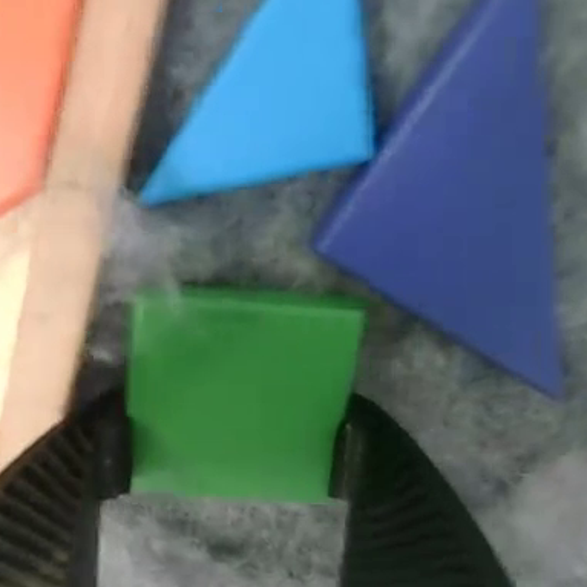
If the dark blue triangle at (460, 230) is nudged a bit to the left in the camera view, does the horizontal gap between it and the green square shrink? yes
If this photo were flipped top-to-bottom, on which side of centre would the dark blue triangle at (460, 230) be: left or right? right
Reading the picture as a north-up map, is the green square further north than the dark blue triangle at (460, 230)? no
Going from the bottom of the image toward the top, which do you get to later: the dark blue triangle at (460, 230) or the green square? the dark blue triangle
